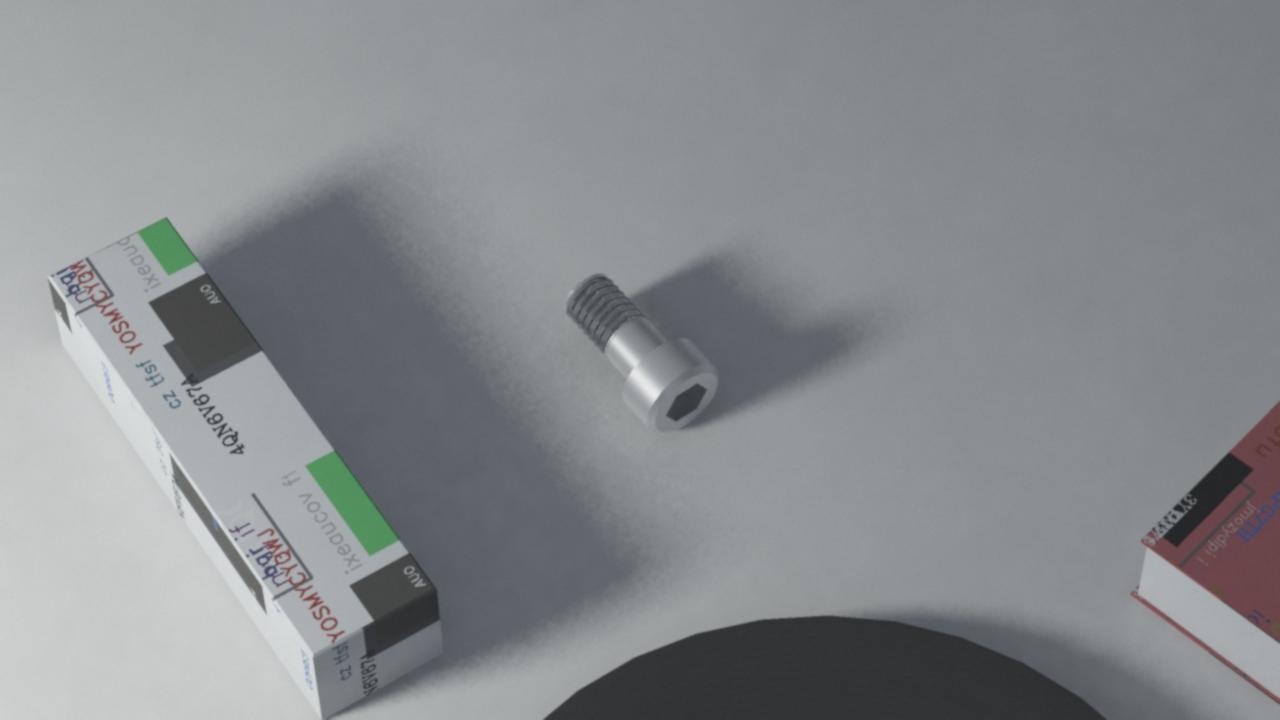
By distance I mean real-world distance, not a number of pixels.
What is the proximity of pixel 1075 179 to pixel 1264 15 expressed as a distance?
10.7cm

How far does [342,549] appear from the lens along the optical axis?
1.246 m

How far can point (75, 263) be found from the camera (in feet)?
4.307

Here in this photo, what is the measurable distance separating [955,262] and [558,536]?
0.593ft

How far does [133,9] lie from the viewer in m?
1.432

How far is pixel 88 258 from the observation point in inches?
51.73

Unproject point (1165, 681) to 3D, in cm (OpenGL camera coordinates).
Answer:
(17.4, -10.6, -126.5)

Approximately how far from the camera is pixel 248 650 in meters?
1.274

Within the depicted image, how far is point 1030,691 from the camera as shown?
1.247 meters

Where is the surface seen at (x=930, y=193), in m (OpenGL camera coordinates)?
(0.105, 0.060, -1.380)

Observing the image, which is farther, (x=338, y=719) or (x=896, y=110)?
(x=896, y=110)

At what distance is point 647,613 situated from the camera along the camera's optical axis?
1281mm

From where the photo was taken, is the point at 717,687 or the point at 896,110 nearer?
the point at 717,687

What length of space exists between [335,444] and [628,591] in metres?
0.117

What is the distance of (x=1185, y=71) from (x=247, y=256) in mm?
351

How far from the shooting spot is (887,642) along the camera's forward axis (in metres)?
1.258

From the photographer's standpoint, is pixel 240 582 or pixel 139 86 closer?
pixel 240 582
